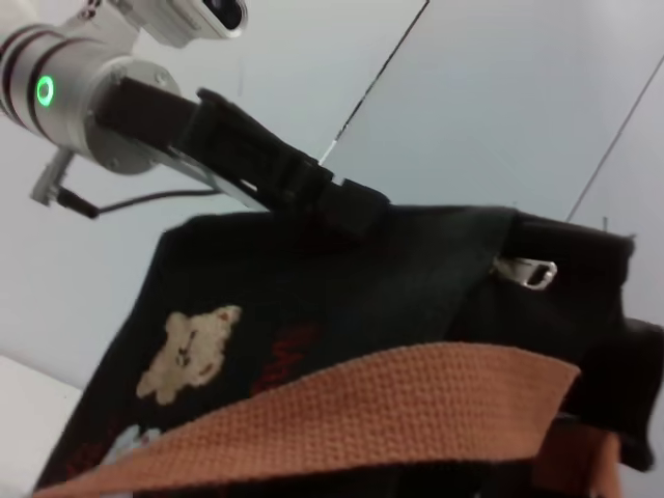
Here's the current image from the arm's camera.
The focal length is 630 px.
- depth reading for the point at (x=547, y=39): 27.6 inches
- depth reading for the point at (x=75, y=229): 28.8 inches
- depth reading for the point at (x=602, y=98): 24.7 inches
- depth reading for the point at (x=635, y=109): 23.7 inches
